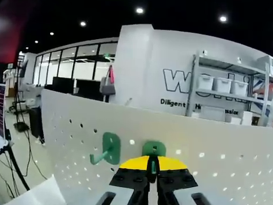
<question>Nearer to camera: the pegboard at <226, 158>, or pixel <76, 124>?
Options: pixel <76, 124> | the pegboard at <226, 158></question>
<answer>the pegboard at <226, 158></answer>
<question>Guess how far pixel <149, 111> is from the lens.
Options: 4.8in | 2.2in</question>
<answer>4.8in</answer>
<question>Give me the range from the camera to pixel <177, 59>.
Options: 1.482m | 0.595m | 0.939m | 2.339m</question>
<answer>2.339m</answer>
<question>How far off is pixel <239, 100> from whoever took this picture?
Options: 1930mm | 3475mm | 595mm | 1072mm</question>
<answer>1930mm</answer>
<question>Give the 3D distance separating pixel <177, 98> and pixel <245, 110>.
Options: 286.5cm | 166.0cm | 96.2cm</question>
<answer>166.0cm</answer>
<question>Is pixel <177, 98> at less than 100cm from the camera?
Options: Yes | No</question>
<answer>No</answer>
